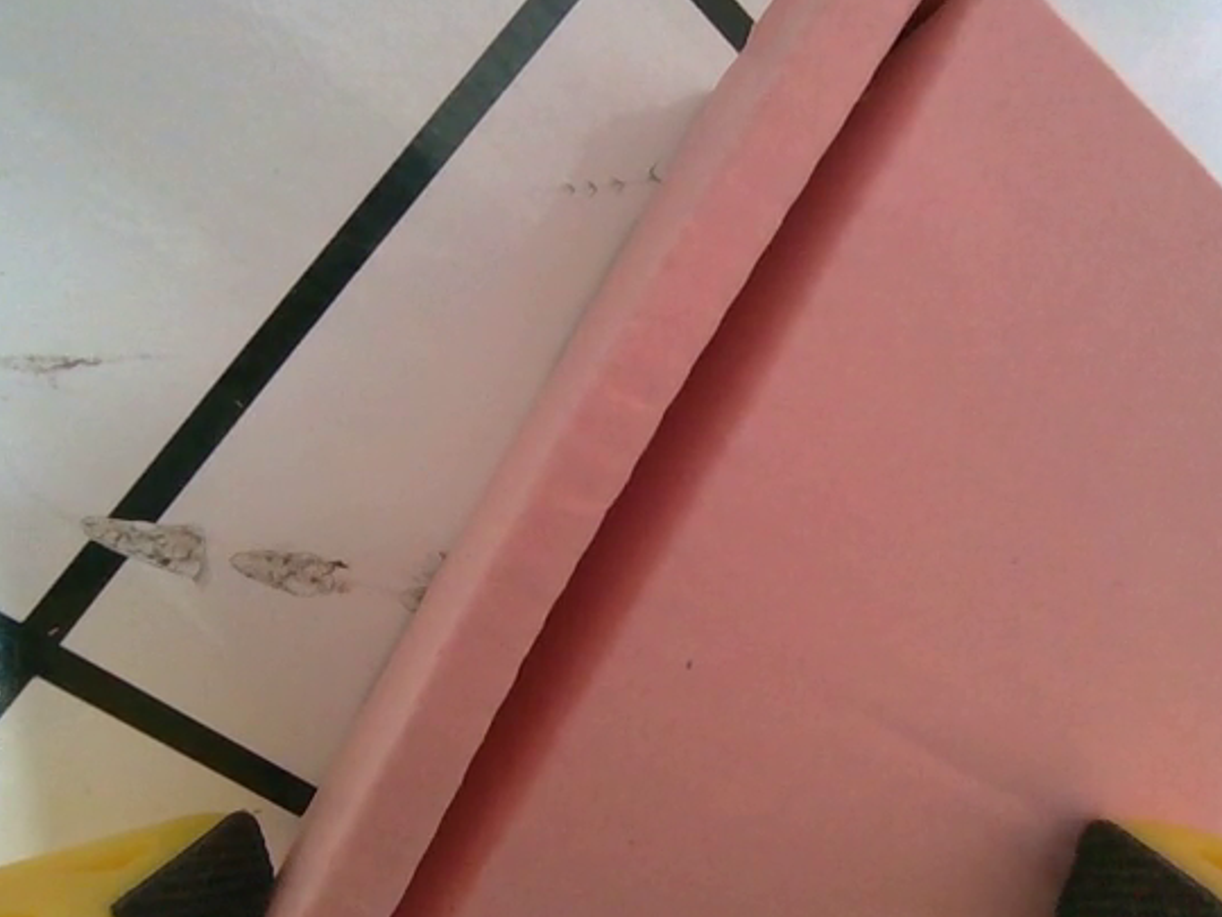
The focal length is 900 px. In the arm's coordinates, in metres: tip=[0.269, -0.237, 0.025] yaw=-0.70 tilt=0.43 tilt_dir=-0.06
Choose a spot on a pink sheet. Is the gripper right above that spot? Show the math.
Pink sheet: at (756, 696)
Spot straight below the gripper: (672, 856)
Offset right in the picture ≈ 0.003 m
Offset up in the picture ≈ 0.023 m
Picture right, in the arm's axes = (cos(yaw), sin(yaw)) = (cos(-0.70), sin(-0.70)) = (0.765, -0.644)
Picture up, in the arm's axes = (-sin(yaw), cos(yaw)) = (0.644, 0.765)
Move = offset right · picture right + offset up · picture up = 0.003 · (0.765, -0.644) + 0.023 · (0.644, 0.765) = (0.017, 0.016) m
Target = tip + move = (0.269, -0.237) + (0.017, 0.016) = (0.286, -0.221) m
Distance to move = √(0.017² + 0.016²) = 0.023 m
Lined up (within 0.02 m)? 0.023 ≥ 0.02, so no
